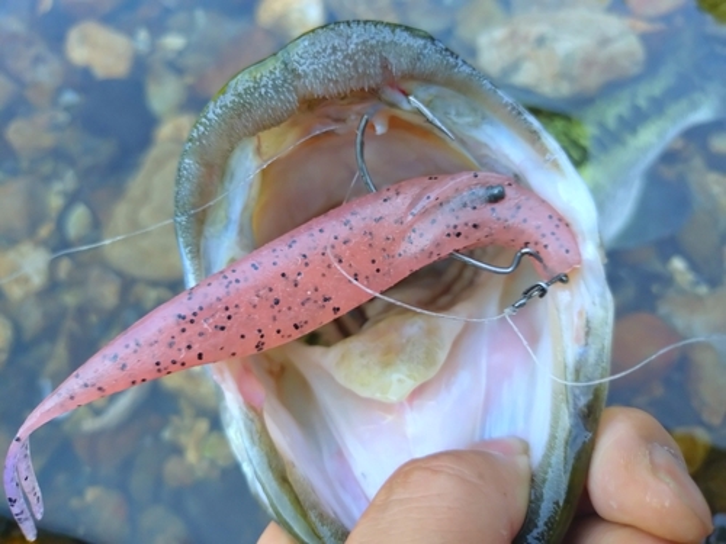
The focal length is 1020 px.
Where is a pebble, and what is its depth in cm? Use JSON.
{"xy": [561, 51], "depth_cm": 33.2}
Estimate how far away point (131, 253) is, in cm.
33.7
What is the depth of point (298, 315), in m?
0.197
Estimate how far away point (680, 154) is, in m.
0.334
